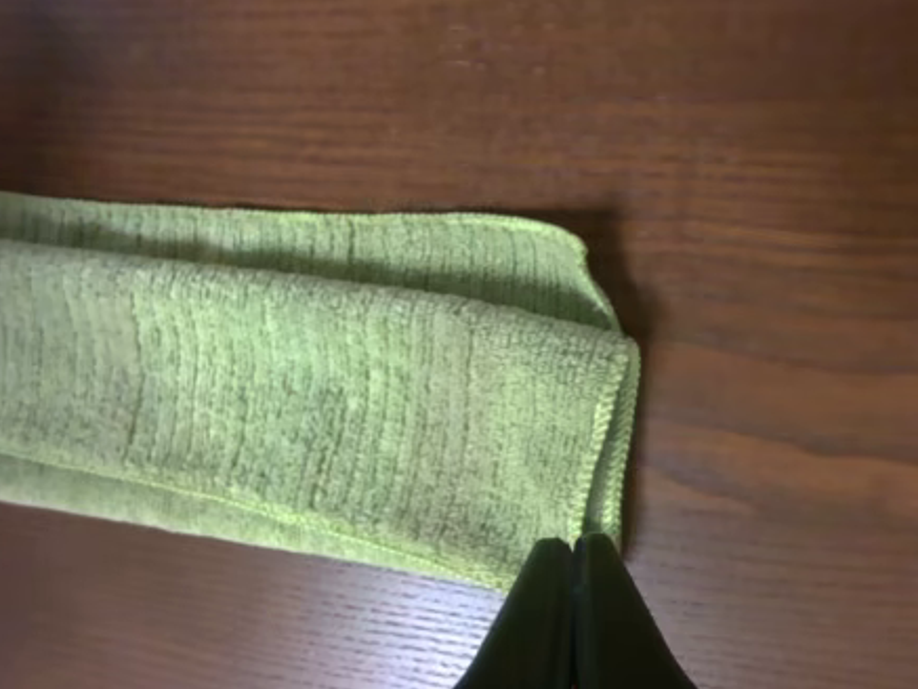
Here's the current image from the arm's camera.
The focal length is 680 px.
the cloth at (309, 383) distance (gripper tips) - 6.4 in
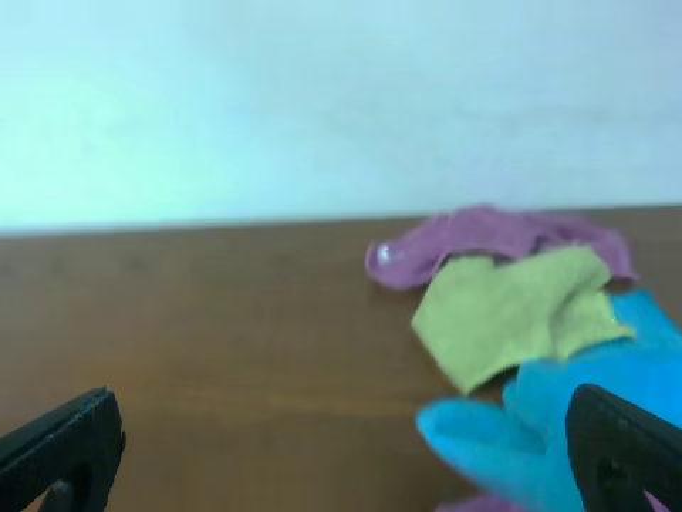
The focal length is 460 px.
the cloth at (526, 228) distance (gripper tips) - 17.7 in
